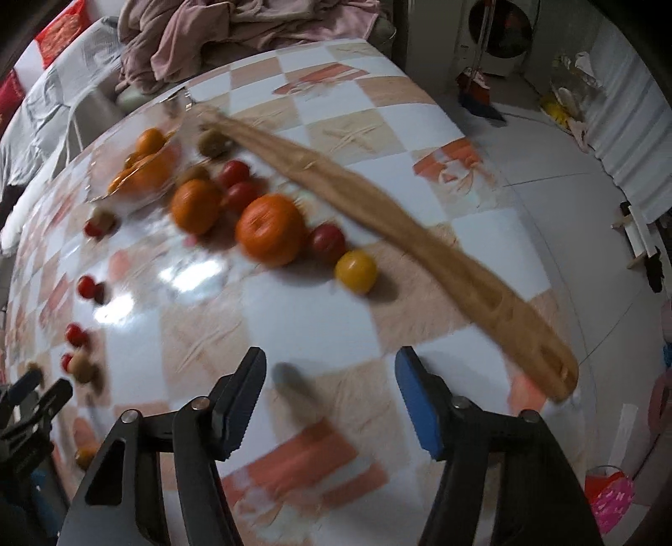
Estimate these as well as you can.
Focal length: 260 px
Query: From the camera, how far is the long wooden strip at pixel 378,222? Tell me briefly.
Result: Estimated at 13.9 cm.
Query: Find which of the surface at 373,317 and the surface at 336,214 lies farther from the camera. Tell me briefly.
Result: The surface at 336,214 is more distant.
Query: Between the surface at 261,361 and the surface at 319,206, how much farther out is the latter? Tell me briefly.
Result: My estimate is 4.9 cm.
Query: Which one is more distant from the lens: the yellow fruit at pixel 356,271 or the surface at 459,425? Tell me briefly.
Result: The yellow fruit at pixel 356,271 is farther.
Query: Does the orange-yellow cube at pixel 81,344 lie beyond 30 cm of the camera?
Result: I can't see the orange-yellow cube here.
